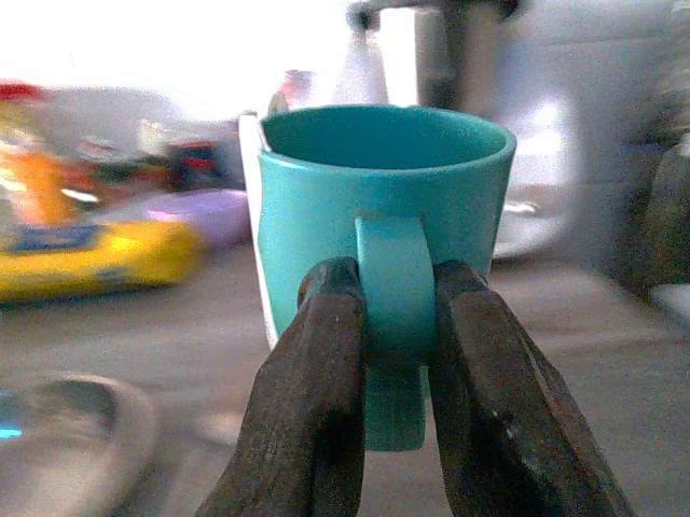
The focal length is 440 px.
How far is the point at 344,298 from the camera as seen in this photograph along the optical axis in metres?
0.074

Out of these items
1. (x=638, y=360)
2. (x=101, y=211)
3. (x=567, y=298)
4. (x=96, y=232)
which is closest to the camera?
(x=638, y=360)

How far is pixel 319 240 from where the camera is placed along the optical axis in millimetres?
104

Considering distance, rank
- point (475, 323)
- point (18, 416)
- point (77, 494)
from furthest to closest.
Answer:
point (18, 416), point (77, 494), point (475, 323)

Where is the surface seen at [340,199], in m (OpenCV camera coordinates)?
(-0.001, -0.012, 0.095)

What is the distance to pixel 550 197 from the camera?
16.68 inches

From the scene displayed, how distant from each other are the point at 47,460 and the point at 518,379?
9.26 inches

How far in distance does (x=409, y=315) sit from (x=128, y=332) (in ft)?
1.068

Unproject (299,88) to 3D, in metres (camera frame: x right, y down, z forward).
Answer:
(-0.057, -0.217, 0.574)

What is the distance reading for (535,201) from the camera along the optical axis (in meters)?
0.424

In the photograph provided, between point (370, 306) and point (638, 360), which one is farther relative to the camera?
point (638, 360)

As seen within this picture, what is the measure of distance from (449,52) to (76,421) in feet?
1.399

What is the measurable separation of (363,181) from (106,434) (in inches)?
8.41

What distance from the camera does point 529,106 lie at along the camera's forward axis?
1.514ft

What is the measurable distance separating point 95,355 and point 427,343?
306 mm

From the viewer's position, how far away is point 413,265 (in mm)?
84

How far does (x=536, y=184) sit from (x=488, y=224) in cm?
35.6

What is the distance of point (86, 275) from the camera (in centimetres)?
40.3

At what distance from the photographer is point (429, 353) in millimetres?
80

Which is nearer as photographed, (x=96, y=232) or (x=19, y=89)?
(x=96, y=232)

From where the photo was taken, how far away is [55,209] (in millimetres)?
552

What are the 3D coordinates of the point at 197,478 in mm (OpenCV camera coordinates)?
(-69, 108, 207)
